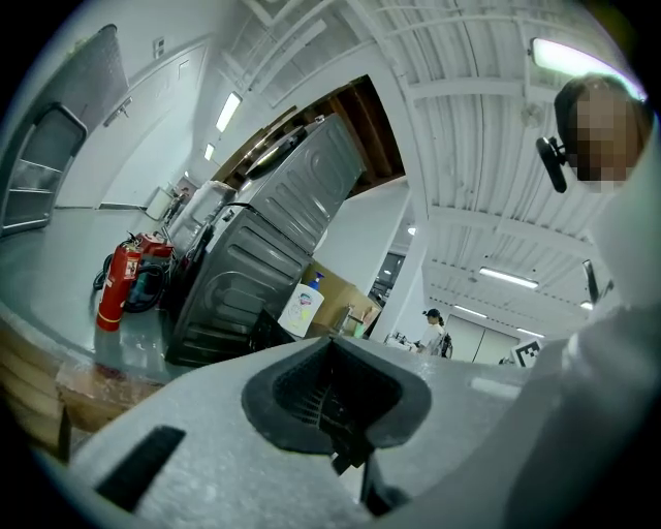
Prompt: what is distance of the spot at [420, 132] to the camera
[feet]
Response: Approximately 4ft.

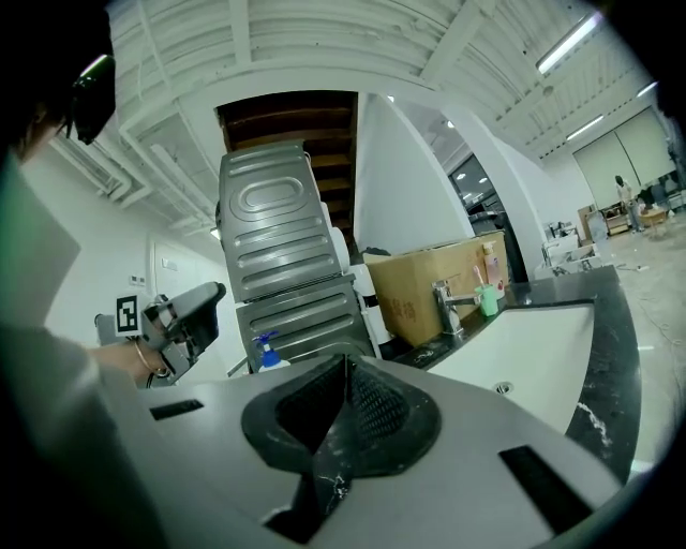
Prompt: what is distance of the spot at [381, 127] to the camera
[feet]
Response: Approximately 4ft.

